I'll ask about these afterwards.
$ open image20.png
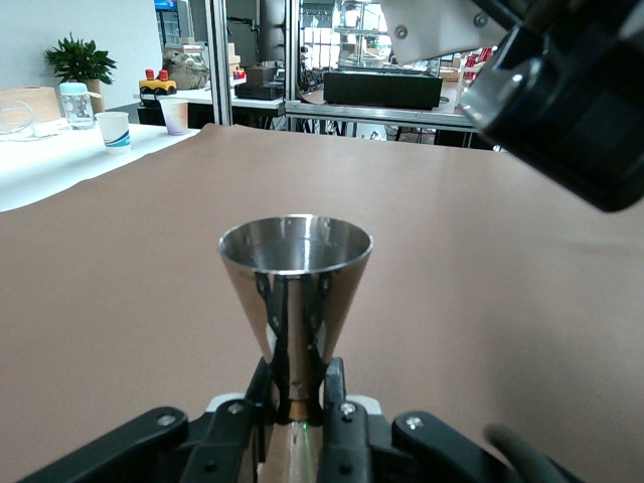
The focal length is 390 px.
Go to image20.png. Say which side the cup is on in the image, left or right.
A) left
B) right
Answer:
A
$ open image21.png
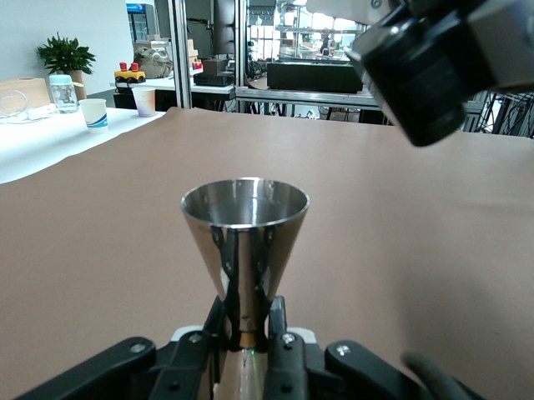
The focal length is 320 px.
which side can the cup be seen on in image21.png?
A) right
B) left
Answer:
B
